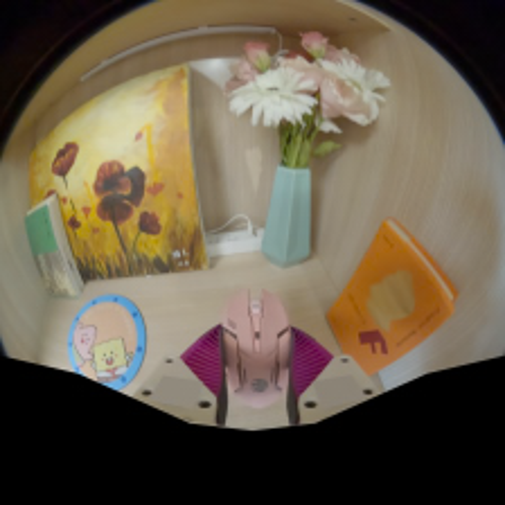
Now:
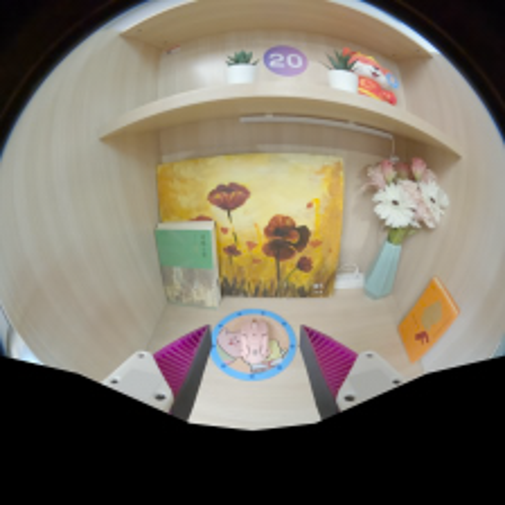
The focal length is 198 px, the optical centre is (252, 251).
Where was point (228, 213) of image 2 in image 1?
[64, 178]
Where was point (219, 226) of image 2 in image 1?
[60, 197]
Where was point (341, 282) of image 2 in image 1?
[226, 246]
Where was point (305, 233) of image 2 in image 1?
[138, 177]
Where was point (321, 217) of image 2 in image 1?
[155, 148]
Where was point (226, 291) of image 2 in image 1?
[85, 275]
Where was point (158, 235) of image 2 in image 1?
[27, 224]
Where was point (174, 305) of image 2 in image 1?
[53, 298]
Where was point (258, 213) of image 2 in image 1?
[86, 167]
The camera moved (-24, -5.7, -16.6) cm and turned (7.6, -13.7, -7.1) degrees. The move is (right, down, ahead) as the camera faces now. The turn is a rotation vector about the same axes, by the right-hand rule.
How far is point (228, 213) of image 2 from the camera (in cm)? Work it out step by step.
Match in image 1: (64, 178)
Lens distortion: too large to triangulate
Depth ≈ 49.8 cm
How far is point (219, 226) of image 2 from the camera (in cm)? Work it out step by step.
Match in image 1: (60, 197)
Lens distortion: too large to triangulate
Depth ≈ 51.4 cm
